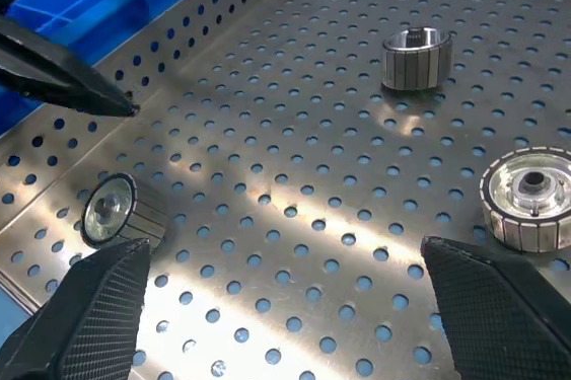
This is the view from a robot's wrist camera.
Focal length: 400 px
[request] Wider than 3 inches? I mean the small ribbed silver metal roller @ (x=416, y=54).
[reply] No
